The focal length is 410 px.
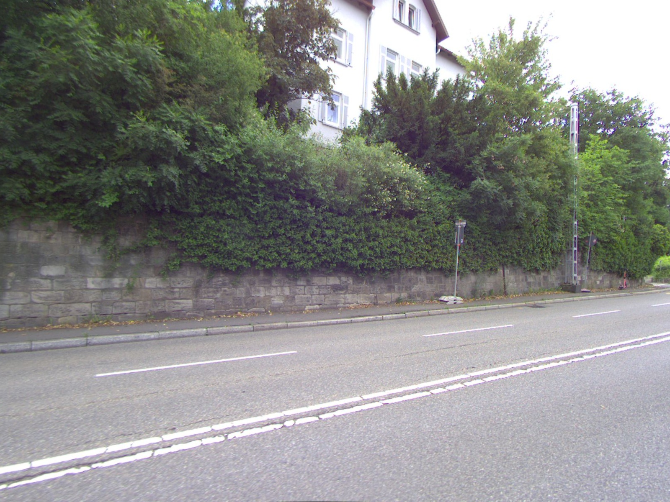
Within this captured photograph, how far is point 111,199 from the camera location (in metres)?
8.69

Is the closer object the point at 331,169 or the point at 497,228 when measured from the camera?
the point at 331,169

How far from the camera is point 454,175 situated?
16681 millimetres

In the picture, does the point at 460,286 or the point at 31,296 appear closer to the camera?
the point at 31,296

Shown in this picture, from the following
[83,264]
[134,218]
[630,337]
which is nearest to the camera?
[630,337]

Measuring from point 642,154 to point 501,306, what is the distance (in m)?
17.7

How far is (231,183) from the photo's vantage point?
10.7 meters

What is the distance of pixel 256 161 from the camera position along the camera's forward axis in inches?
421

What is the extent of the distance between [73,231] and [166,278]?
2.29 metres

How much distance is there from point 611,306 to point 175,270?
1357cm

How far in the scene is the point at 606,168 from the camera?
23907mm

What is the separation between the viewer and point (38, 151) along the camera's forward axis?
332 inches

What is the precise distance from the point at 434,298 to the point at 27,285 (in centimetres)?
1233

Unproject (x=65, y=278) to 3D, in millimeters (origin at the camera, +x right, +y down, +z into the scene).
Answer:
(-6058, 594, 9063)

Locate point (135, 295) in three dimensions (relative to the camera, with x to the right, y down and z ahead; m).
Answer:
(-4.82, 1.04, 9.79)

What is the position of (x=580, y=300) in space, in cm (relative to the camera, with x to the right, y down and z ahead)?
(958, 187, 1643)

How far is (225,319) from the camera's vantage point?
1019 cm

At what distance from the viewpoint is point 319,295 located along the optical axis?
41.7 feet

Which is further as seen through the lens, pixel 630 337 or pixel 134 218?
pixel 134 218

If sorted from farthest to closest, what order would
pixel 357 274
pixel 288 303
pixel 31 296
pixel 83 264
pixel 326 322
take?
1. pixel 357 274
2. pixel 288 303
3. pixel 326 322
4. pixel 83 264
5. pixel 31 296

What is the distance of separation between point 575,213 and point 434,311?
13.0m

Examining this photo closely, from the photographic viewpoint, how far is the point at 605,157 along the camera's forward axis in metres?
24.0

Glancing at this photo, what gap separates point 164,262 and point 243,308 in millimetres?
2373
